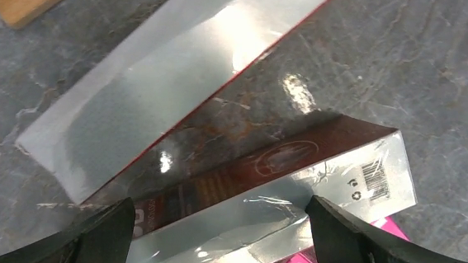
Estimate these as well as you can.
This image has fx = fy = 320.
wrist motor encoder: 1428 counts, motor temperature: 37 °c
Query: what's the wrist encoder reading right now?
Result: the wrist encoder reads 1428 counts.
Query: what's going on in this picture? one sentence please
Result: a gripper is reaching over a dark mottled surface toward a dark red and silvery box, with a shiny silver item with a red edge lying nearby.
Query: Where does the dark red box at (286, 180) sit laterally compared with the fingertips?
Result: Roughly 1.2 inches to the right.
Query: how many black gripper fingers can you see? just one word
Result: two
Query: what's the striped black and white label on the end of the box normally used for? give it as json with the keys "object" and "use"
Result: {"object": "barcode", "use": "scanning to identify a product"}
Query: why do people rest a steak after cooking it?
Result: resting lets the juices settle so less of them run out when you cut it.
